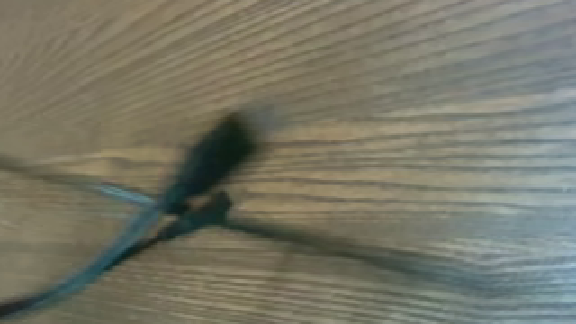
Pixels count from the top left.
Prompt: distance from camera to the surface at column 76, row 305?
1. 3.9 centimeters
2. 8.6 centimeters
3. 40.5 centimeters
4. 18.6 centimeters
Response: 3. 40.5 centimeters

Prompt: Could you tell me how far apart the surface at column 474, row 56 and the surface at column 159, row 308 really are?
1. 2.8 centimeters
2. 23.0 centimeters
3. 11.4 centimeters
4. 5.7 centimeters
Response: 2. 23.0 centimeters

Prompt: How far does the surface at column 324, row 31 lie from the point of view of this shot?
1. 35.3 centimeters
2. 22.3 centimeters
Response: 1. 35.3 centimeters

Prompt: Kindly provide the distance between the surface at column 369, row 314 and the surface at column 324, row 31.
1. 16.5 centimeters
2. 36.0 centimeters
Response: 1. 16.5 centimeters

Prompt: I wonder if the surface at column 369, row 314 is further away from the camera than the surface at column 299, row 22.
1. No
2. Yes
Response: 1. No

